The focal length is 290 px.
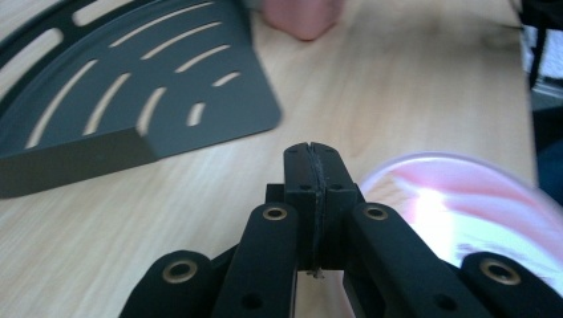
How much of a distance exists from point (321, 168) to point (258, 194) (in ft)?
0.351

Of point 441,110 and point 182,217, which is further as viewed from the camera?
point 441,110

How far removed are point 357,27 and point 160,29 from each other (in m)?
0.202

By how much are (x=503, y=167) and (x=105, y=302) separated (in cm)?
27.4

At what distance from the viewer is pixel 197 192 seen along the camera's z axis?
0.196 meters

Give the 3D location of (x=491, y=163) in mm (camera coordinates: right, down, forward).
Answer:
(153, 3, 208)

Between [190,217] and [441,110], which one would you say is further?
[441,110]

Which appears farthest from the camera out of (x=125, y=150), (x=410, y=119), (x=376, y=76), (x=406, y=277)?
(x=376, y=76)

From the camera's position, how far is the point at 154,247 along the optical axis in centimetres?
17.6

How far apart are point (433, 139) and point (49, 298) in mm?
271

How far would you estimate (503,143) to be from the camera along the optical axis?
0.717 ft

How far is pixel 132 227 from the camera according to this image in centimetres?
18.3

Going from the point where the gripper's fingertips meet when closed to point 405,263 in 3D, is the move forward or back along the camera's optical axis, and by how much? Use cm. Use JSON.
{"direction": "back", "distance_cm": 5.7}

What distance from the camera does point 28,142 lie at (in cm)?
21.5

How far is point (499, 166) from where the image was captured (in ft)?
0.682

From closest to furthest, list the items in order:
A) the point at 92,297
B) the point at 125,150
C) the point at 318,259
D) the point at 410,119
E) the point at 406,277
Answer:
the point at 406,277
the point at 318,259
the point at 92,297
the point at 125,150
the point at 410,119

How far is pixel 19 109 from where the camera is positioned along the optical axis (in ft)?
0.761

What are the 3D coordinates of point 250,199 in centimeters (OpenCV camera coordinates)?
(-2.1, 2.7, 19.3)

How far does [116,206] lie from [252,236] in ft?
0.532

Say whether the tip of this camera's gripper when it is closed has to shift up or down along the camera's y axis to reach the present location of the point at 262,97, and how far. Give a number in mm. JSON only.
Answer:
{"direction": "up", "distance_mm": 59}

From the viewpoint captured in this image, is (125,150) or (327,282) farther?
(125,150)

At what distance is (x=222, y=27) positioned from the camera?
0.960ft

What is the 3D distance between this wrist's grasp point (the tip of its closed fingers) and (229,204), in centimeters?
9.3

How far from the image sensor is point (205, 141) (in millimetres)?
216

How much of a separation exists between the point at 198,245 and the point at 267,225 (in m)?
0.123

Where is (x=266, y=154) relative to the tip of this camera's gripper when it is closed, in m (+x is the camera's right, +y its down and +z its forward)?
(-0.021, -0.011, 0.099)

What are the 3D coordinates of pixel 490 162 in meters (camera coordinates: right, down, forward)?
(0.153, 0.002, 0.209)
